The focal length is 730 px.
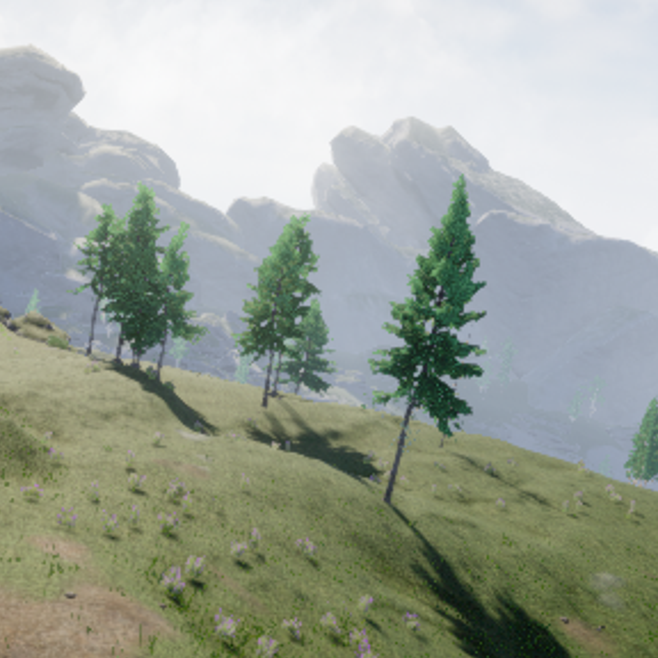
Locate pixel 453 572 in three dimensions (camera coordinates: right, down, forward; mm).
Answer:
(4549, 9658, 33017)

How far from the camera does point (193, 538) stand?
1005 inches

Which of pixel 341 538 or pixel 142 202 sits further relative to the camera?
pixel 142 202

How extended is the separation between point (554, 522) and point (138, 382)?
2334cm

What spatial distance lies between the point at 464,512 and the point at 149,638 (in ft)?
89.0

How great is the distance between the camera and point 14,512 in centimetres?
2248

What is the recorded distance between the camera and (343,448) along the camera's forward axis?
48357 millimetres

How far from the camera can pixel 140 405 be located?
127 ft

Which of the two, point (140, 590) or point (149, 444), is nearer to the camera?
point (140, 590)

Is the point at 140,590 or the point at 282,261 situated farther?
the point at 282,261

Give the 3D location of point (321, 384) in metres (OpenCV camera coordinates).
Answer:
(-1.38, 4.89, 69.59)

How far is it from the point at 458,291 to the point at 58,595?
71.6 feet

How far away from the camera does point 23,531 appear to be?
2129 cm

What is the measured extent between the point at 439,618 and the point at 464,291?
13.2 metres

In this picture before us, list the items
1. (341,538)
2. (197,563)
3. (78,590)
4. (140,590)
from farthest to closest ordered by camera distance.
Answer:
(341,538), (197,563), (140,590), (78,590)

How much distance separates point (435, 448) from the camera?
5270 centimetres

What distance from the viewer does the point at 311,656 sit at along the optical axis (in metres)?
21.9

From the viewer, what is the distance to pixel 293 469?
36.2 m

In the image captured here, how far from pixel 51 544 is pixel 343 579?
11139 millimetres

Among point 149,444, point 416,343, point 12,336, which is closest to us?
point 149,444

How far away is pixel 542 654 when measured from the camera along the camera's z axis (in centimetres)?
2986

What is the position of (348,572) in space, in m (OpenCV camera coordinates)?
(0.32, 8.47, 27.97)

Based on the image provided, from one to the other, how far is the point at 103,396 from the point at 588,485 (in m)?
30.4
